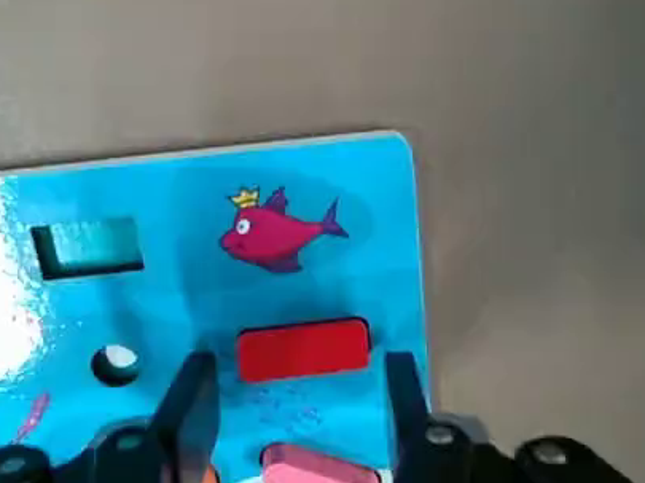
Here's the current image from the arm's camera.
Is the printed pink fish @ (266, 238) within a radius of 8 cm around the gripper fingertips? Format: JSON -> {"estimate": true}
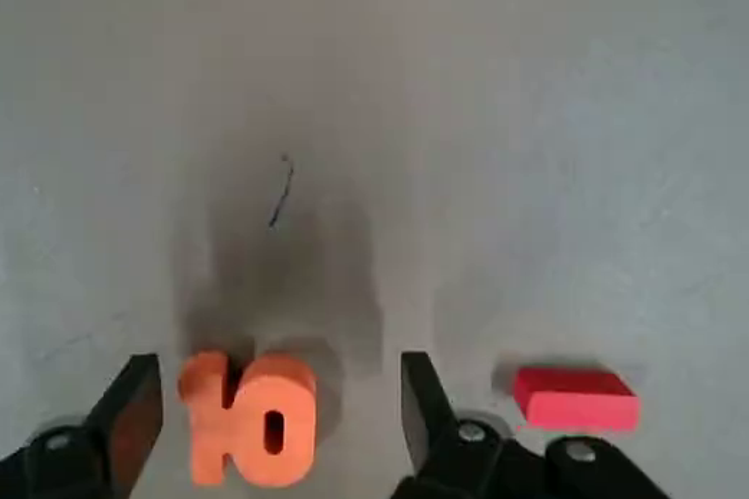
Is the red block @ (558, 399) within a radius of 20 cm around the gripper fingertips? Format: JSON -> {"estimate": true}
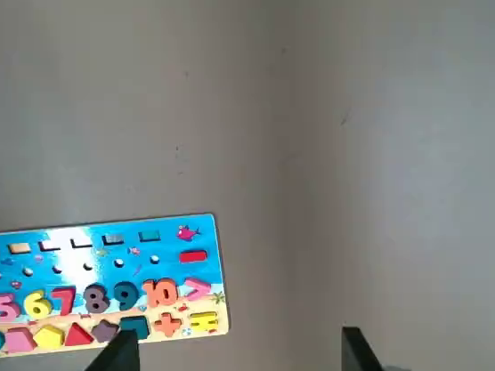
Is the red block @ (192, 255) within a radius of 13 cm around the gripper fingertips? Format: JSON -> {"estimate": false}
